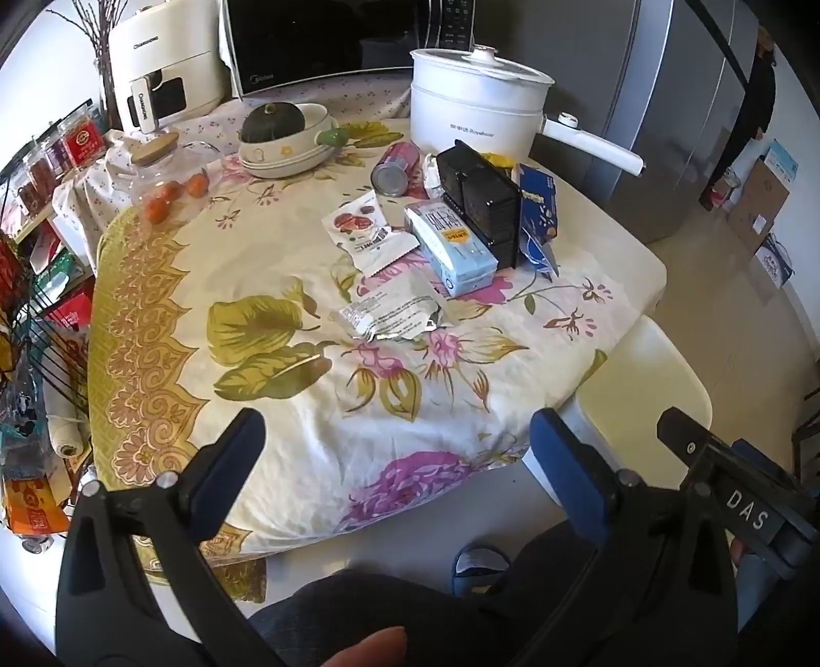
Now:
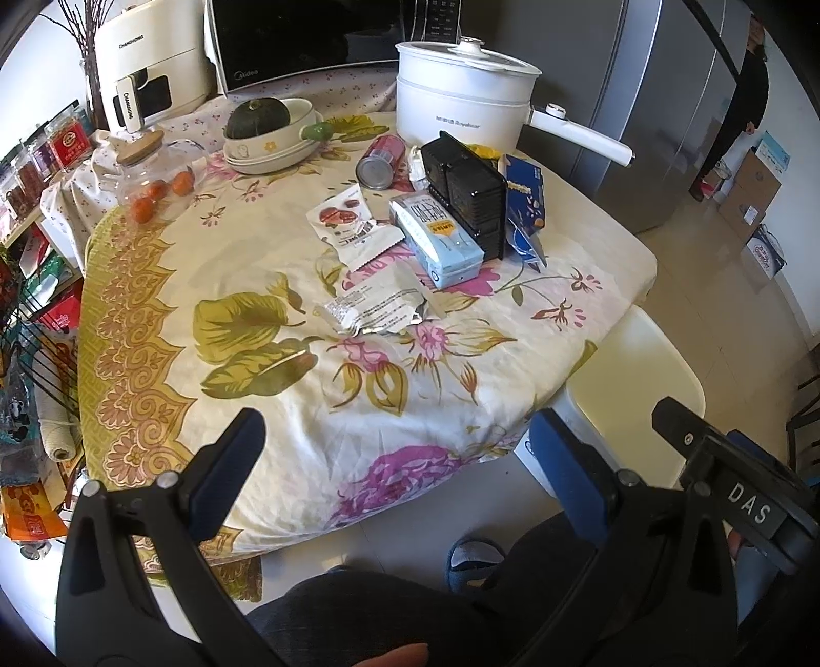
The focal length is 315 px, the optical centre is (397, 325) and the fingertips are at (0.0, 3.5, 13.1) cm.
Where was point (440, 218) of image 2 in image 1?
[455, 226]
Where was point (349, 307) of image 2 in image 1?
[364, 312]
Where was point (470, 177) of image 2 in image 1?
[485, 186]
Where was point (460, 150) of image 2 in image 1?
[476, 159]
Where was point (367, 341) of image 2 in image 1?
[381, 347]
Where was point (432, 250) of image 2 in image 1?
[446, 258]
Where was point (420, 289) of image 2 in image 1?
[434, 296]
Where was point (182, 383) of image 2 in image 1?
[194, 384]
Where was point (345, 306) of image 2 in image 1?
[360, 311]
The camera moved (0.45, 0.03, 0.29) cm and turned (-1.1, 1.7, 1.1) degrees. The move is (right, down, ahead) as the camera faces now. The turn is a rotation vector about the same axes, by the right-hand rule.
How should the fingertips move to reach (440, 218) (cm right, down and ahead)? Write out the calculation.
In image 1: (455, 226)
Lens distortion: small
Without the rotation = (455, 226) rotated by (1.1, -1.7, -1.1) degrees = (444, 219)
Disparity in x = 444 - 440 = 4 px, too small to triangulate
Depth by eye ≈ 30.2 cm
Right of the camera ≈ 4.3 cm
Down from the camera ≈ -10.7 cm
From the fingertips = (right, down, depth) - fingertips = (4.3, -10.7, 30.2) - (0.0, 3.5, 13.1) = (4.3, -14.2, 17.1) cm
Would the fingertips close on that exact spot? no
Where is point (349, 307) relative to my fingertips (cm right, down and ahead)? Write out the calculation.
In image 1: (364, 312)
Lens distortion: small
Without the rotation = (364, 312) rotated by (1.1, -1.7, -1.1) degrees = (354, 307)
Disparity in x = 354 - 349 = 5 px, too small to triangulate
Depth by eye ≈ 27.6 cm
Right of the camera ≈ -4.3 cm
Down from the camera ≈ -1.7 cm
From the fingertips = (right, down, depth) - fingertips = (-4.3, -1.7, 27.6) - (0.0, 3.5, 13.1) = (-4.3, -5.2, 14.5) cm
Would the fingertips close on that exact spot? no
